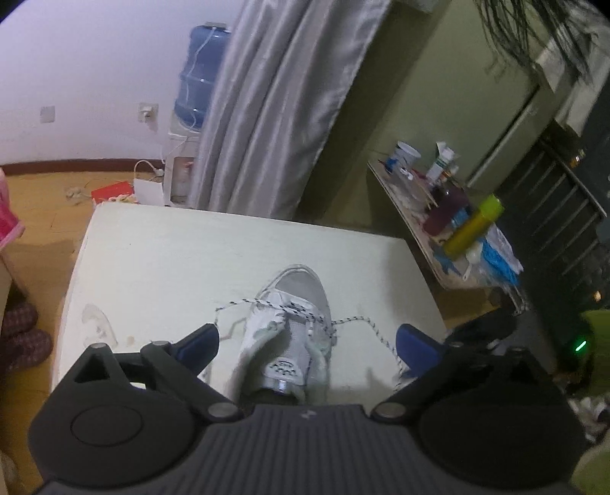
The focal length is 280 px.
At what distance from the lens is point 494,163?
1.218 meters

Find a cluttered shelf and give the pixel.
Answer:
(450, 225)

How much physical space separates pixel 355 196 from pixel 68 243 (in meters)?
1.224

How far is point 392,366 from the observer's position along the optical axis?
0.375 metres

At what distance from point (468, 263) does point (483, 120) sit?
70.3 cm

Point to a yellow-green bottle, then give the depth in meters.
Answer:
[473,225], 0.737 meters

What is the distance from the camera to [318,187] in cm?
117.6

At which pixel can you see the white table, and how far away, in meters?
(172, 267), 0.339 meters

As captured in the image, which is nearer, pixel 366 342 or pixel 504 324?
pixel 504 324

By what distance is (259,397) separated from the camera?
0.755 feet

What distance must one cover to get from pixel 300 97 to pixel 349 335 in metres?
0.553

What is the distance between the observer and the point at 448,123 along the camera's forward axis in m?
0.969

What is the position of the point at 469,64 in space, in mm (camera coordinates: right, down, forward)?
(600, -723, 745)

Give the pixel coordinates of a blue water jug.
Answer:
(198, 80)

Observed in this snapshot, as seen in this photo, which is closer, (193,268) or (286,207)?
(193,268)

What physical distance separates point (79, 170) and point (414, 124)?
155.2cm

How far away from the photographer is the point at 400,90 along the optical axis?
81.9 cm

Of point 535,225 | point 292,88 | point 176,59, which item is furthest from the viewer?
point 535,225

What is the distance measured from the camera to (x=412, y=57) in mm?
725

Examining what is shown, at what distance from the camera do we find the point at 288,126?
676 millimetres

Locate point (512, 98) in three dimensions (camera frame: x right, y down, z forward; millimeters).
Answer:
(927, -727, 883)
